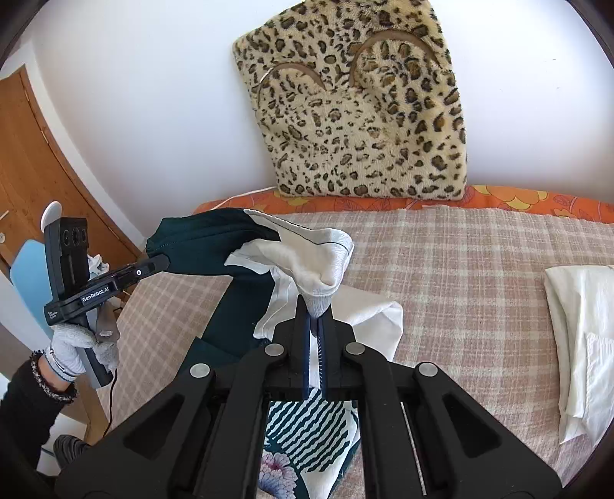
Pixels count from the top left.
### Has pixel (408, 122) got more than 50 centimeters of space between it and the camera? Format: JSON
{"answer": false}

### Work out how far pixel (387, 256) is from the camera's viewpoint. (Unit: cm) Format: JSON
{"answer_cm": 29.4}

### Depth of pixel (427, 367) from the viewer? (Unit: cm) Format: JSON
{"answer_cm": 6.4}

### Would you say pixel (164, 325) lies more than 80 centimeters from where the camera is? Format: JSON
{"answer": false}

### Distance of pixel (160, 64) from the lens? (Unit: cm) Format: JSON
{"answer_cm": 39.4}

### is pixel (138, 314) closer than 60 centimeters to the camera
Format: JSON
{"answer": true}

